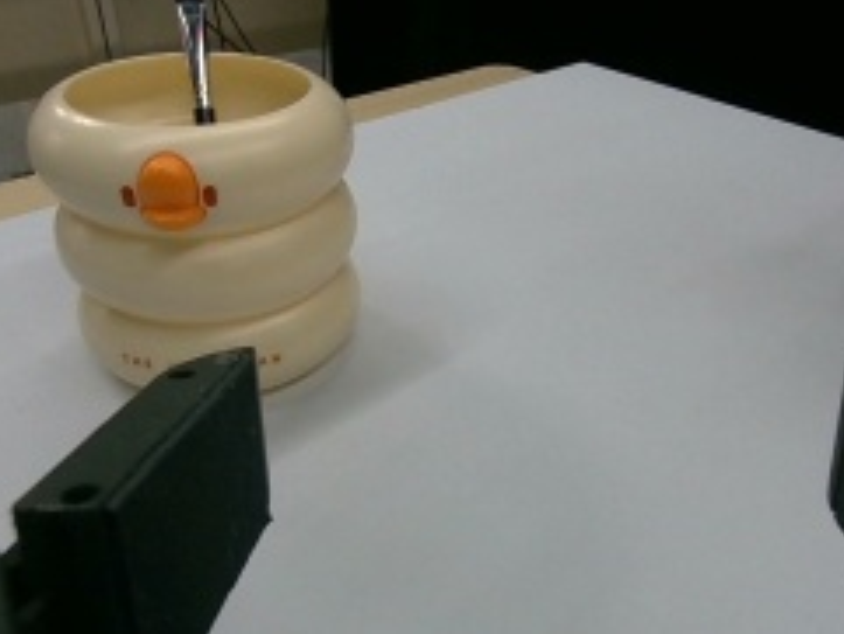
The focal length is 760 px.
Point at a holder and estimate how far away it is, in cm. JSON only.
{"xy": [190, 222], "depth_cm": 22.0}
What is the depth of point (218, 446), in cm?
8.3
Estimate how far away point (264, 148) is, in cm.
22.6
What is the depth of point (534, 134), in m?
0.514
